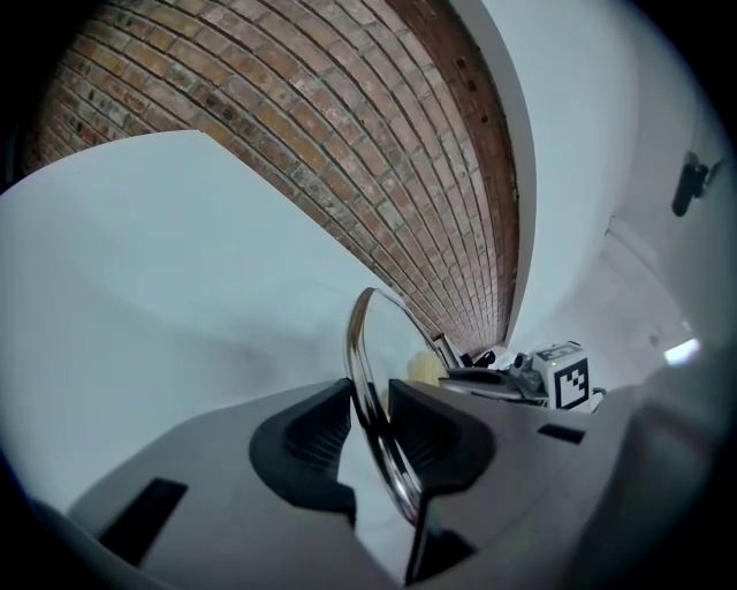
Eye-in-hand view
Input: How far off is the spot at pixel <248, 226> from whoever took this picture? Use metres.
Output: 0.204 m.
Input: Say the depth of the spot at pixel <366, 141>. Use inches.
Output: Depth: 15.2 in.
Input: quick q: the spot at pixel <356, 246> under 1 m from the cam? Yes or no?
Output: Yes.
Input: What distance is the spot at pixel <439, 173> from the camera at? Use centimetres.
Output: About 49.2 cm.
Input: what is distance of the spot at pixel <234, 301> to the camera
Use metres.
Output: Roughly 0.142 m.
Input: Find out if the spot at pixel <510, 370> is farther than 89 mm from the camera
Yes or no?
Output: Yes.
